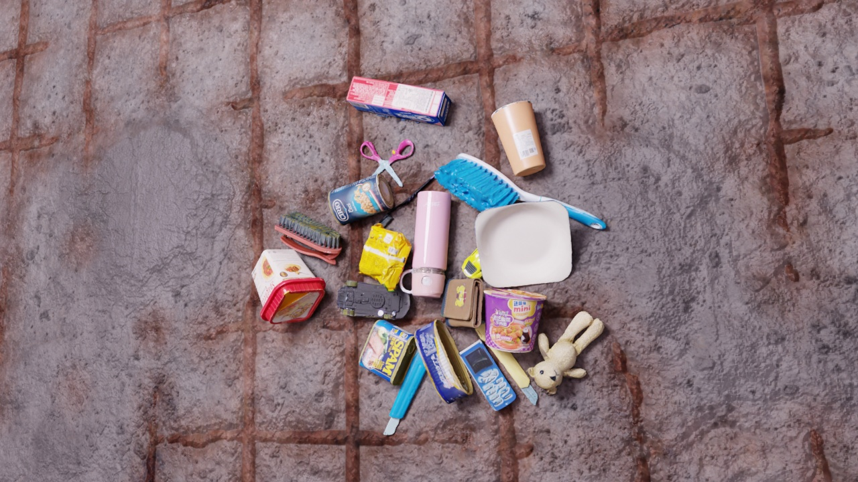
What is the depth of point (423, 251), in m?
1.129
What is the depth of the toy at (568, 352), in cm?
105.0
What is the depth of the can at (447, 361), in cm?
111.7
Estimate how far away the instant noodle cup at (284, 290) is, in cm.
122.6
